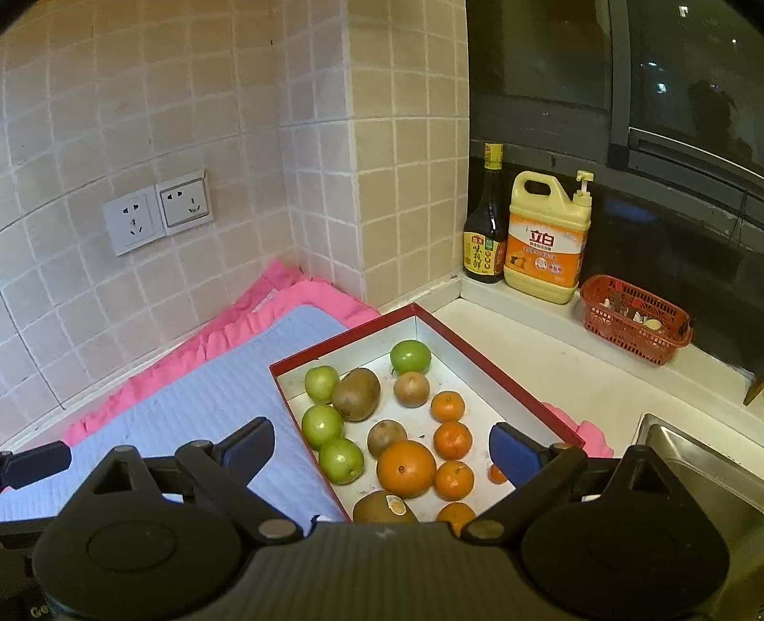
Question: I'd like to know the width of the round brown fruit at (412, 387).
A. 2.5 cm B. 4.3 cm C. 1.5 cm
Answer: B

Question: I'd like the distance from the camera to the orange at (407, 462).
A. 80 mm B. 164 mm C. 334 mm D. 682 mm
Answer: C

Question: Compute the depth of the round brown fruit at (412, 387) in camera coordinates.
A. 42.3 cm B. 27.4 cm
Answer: A

